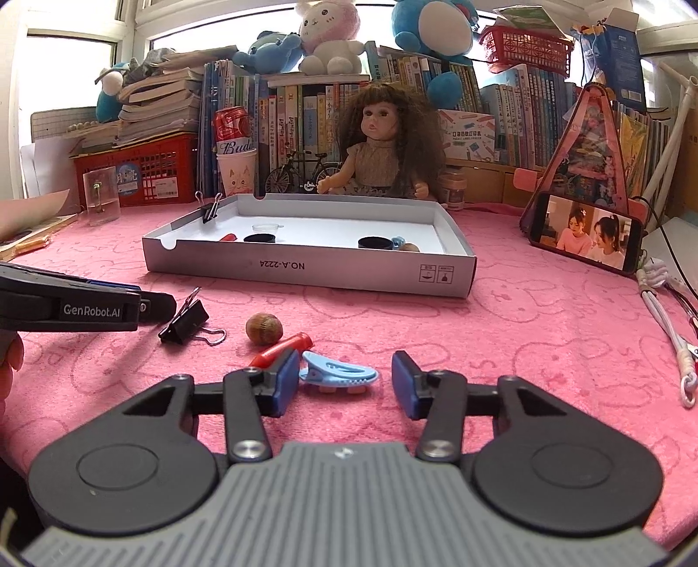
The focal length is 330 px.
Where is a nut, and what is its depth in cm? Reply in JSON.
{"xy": [264, 329], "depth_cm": 18.2}
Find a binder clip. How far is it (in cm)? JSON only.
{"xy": [185, 323], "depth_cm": 18.9}
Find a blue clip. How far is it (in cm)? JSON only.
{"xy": [338, 374], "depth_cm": 15.3}
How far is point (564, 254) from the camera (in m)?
0.359
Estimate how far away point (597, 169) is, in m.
0.343
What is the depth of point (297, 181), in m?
0.622
